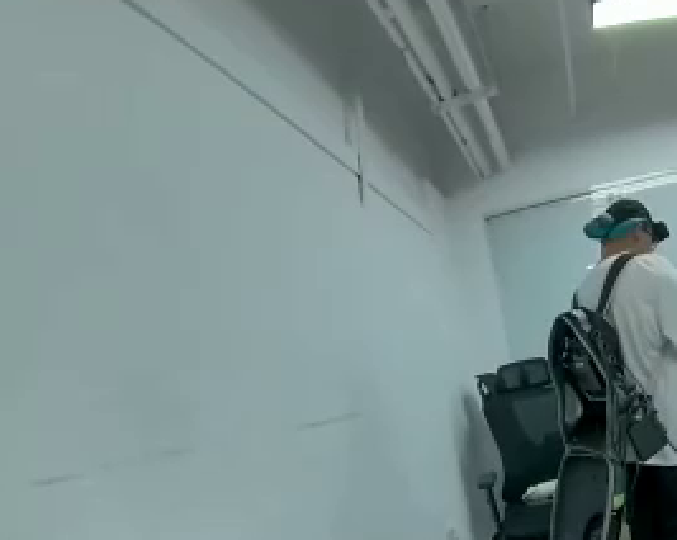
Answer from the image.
<question>How much more depth does the surface at column 444, row 145 have than the standing person @ column 650, row 356? Use feet.</question>
<answer>About 8.4 feet further away.</answer>
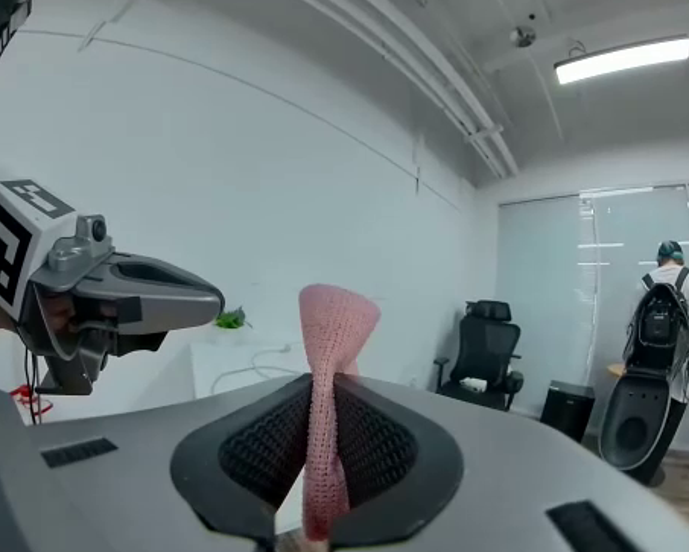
<question>How much more depth does the surface at column 452, row 125 have than the surface at column 338, row 149? Use feet.</question>
<answer>About 3.6 feet further away.</answer>
